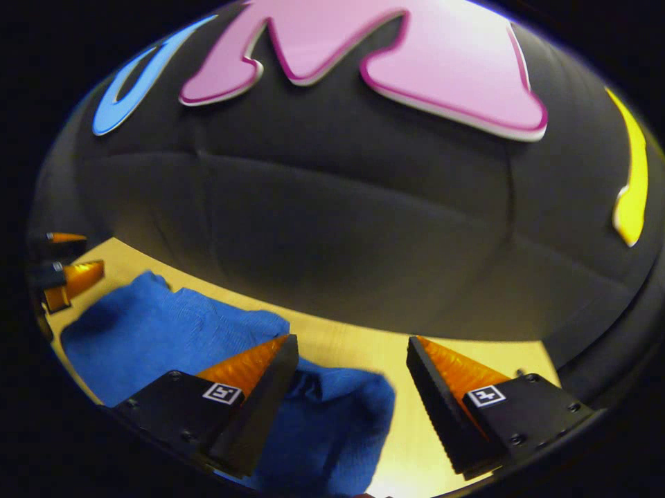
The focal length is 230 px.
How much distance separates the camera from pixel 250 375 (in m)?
0.090

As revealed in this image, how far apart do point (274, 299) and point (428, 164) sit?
0.882 ft

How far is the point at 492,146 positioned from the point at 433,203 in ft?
0.265

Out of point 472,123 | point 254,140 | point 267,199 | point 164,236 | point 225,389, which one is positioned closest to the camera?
point 225,389

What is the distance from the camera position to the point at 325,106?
0.146m

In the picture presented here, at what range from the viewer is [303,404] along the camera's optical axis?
16.7cm

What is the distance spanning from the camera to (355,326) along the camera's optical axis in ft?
0.975

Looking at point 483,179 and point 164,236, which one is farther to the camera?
point 164,236

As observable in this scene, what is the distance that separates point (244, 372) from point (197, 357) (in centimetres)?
16.5

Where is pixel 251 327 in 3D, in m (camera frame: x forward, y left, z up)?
(0.244, 0.101, -0.108)

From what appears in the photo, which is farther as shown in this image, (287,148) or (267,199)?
(267,199)

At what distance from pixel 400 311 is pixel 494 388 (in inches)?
8.16

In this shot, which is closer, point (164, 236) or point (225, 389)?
point (225, 389)

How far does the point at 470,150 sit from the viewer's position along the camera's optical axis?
0.452ft

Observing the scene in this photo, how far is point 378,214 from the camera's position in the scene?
19.2 centimetres

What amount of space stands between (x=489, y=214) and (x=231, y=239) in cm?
28.1

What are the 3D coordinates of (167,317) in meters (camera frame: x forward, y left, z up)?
(0.231, 0.232, -0.104)

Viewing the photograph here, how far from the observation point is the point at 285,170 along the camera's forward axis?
0.187m

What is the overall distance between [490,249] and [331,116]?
20.4 centimetres

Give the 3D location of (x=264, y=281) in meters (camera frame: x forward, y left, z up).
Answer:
(0.283, 0.091, -0.049)

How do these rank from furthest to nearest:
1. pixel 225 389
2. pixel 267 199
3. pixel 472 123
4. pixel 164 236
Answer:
pixel 164 236
pixel 267 199
pixel 472 123
pixel 225 389

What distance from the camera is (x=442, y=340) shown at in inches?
11.03

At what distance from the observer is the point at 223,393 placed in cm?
6.3
